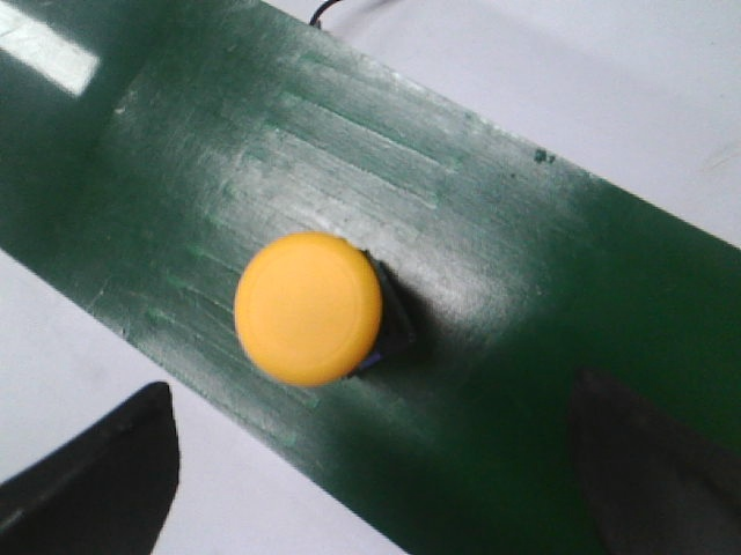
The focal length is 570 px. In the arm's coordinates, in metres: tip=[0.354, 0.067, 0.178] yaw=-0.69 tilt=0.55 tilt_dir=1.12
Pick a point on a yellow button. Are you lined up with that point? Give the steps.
Yellow button: pixel (307, 300)
Going straight down, the gripper lands at: (417, 395)
Gap right in the image ≈ -0.019 m
Gap up in the image ≈ 0.027 m
Image right, in the arm's axes = (cos(yaw), sin(yaw)) = (cos(-0.69), sin(-0.69)) = (0.771, -0.637)
Image up, in the arm's axes = (-sin(yaw), cos(yaw)) = (0.637, 0.771)
Move = gap right * image right + gap up * image up = -0.019 * (0.771, -0.637) + 0.027 * (0.637, 0.771) = (0.003, 0.033) m
New position = tip + move = (0.354, 0.067) + (0.003, 0.033) = (0.357, 0.100) m
Length of the move = sqrt(0.003^2 + 0.033^2) = 0.033 m
Lined up (within 0.02 m)? 0.033 >= 0.02, so no
